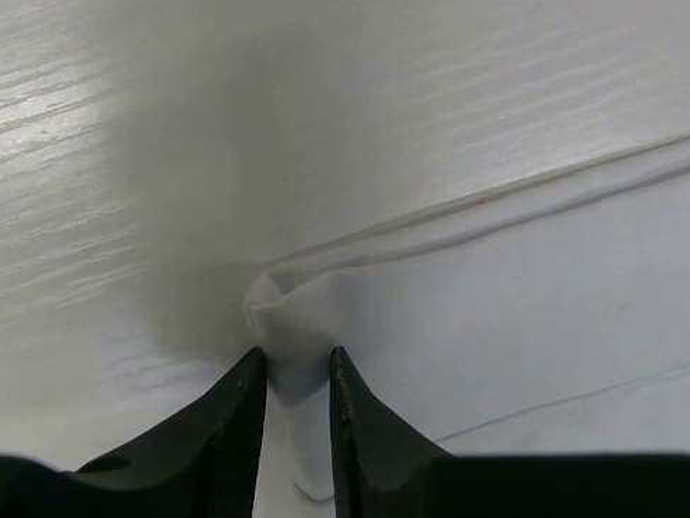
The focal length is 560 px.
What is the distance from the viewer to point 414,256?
0.488ft

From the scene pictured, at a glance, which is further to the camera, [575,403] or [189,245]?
[575,403]

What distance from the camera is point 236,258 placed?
5.42 inches

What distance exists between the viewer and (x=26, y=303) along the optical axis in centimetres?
12.9

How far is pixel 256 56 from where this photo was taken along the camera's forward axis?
4.74 inches

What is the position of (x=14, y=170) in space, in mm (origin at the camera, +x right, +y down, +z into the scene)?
(-71, -19, 118)

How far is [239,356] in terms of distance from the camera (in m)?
0.149

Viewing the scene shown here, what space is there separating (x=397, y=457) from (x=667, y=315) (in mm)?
137

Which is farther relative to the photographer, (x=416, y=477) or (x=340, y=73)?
(x=340, y=73)

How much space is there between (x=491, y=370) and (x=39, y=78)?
0.141 m

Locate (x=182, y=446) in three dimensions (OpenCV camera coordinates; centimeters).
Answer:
(-2.4, 2.8, 8.0)

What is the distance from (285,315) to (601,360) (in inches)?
4.07

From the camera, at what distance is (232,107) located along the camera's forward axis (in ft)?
0.405

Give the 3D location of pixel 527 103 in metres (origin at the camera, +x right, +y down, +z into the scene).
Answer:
(0.044, -0.037, 0.139)

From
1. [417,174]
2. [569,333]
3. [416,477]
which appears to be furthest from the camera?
[569,333]

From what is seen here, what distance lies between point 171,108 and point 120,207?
25 millimetres

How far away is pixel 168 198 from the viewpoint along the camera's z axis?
12.8 cm

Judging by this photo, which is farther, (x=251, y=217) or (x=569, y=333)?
(x=569, y=333)

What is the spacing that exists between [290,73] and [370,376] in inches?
3.36

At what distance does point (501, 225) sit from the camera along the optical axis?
0.151 meters

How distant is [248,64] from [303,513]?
0.451 ft

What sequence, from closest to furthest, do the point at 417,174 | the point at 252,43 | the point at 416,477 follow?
the point at 416,477, the point at 252,43, the point at 417,174

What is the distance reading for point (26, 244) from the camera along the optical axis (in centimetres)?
12.4
